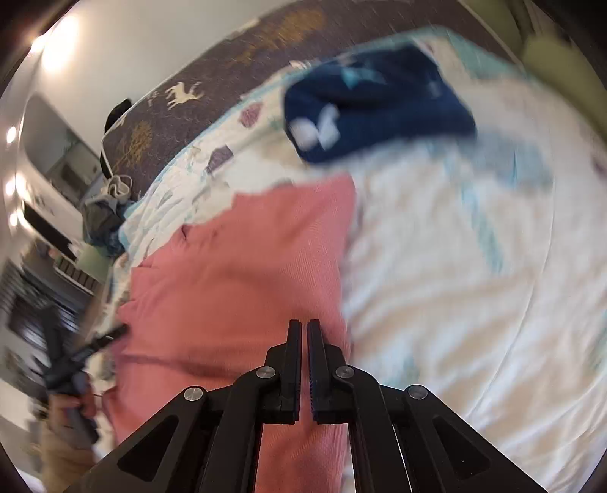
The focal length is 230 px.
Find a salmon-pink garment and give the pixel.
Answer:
(243, 273)

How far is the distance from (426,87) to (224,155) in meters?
0.575

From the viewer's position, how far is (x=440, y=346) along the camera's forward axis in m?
0.102

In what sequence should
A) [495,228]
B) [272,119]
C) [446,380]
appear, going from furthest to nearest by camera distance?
[272,119], [495,228], [446,380]

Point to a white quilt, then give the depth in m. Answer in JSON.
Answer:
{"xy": [474, 273], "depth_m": 0.111}

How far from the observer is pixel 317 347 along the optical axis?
0.095 m

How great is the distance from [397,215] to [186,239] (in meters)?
0.274

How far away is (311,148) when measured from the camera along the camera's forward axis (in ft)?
0.707

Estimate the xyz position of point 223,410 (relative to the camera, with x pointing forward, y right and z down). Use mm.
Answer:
(58, -24, 43)

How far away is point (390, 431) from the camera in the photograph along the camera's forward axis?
4.9 cm

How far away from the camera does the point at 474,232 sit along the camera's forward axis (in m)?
0.122

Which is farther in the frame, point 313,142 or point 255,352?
point 313,142

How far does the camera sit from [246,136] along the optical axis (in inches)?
22.24

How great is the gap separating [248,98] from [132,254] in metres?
0.691

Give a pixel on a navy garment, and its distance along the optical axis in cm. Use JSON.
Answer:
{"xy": [379, 110], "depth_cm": 18.1}

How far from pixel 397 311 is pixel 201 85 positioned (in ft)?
3.733

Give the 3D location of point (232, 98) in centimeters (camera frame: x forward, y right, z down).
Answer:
(66.4, -26.5, -61.7)

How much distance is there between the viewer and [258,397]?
0.066 metres

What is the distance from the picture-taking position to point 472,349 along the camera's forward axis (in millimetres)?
92

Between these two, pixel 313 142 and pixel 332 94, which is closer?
pixel 332 94
